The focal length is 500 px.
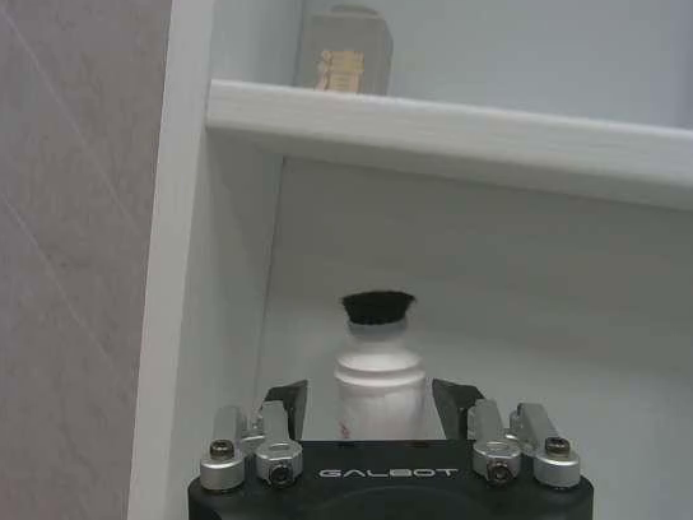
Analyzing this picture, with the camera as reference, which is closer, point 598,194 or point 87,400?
point 598,194

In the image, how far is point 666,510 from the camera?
0.246 meters

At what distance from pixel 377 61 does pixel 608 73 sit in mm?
111

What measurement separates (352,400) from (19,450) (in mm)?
269

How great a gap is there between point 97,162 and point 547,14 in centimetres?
26.0

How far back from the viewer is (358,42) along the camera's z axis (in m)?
0.211

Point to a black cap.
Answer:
(378, 307)

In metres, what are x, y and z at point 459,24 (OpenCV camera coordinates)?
(0.055, -0.114, 0.246)

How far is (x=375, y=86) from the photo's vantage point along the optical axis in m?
0.211

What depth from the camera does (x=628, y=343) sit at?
0.245m

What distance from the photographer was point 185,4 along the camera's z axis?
17.3 centimetres

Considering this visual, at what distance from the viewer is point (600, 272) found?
0.808ft

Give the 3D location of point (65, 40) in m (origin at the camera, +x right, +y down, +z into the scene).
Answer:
(-0.169, -0.132, 0.303)

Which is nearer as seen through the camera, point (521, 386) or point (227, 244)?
point (227, 244)

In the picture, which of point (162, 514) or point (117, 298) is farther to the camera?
point (117, 298)

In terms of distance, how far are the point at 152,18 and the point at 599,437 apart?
13.17 inches

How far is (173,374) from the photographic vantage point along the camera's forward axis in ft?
0.624

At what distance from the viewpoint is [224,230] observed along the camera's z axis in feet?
0.688
